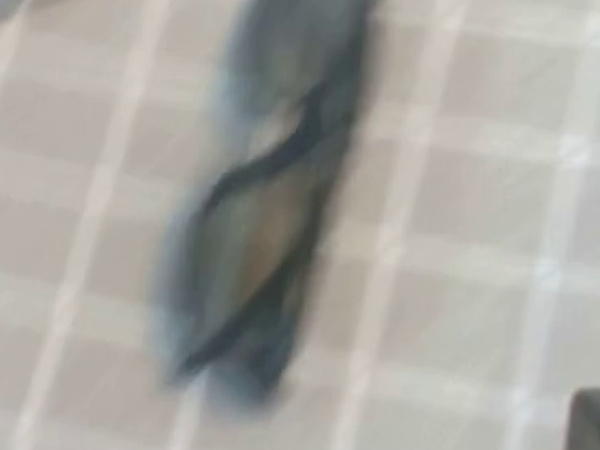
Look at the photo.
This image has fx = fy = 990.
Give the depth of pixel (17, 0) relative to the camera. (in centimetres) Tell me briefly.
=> Along the camera's viewing axis, pixel (17, 0) is 35.4 centimeters out.
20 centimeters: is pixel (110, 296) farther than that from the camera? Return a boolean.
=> True
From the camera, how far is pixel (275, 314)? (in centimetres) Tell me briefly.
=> The camera is separated from pixel (275, 314) by 31.3 centimeters.
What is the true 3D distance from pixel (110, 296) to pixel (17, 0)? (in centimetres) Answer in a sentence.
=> Measured point to point, pixel (110, 296) and pixel (17, 0) are 11.3 centimeters apart.
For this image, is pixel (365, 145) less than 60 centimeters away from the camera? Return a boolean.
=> True
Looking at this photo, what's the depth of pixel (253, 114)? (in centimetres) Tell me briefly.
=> The photo places pixel (253, 114) at a depth of 33.5 centimeters.
